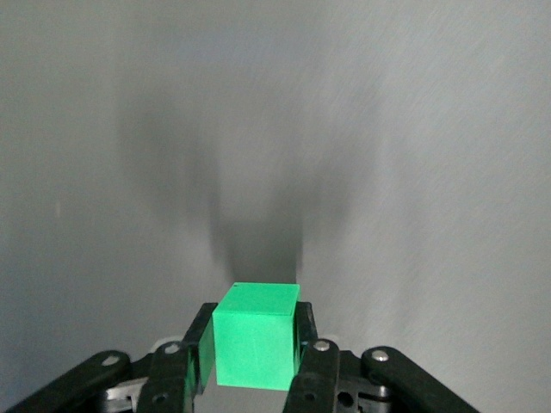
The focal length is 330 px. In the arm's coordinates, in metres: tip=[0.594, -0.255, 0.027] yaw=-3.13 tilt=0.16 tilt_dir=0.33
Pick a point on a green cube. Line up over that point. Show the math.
Green cube: at (255, 335)
Going straight down, the gripper lands at: (257, 336)
Gap right in the image ~ 0.004 m
Gap up in the image ~ 0.013 m
Image right, in the arm's axes = (cos(yaw), sin(yaw)) = (cos(-3.13), sin(-3.13)) = (-1.000, -0.012)
Image up, in the arm's axes = (-sin(yaw), cos(yaw)) = (0.012, -1.000)
Move = gap right * image right + gap up * image up = 0.004 * (-1.000, -0.012) + 0.013 * (0.012, -1.000) = (-0.004, -0.013) m
Goal = tip + move = (0.594, -0.255) + (-0.004, -0.013) = (0.590, -0.268) m
Distance to move = sqrt((-0.004)**2 + (-0.013)**2) = 0.014 m
Lined up to begin with (within 0.02 m)? 0.014 < 0.02, so yes
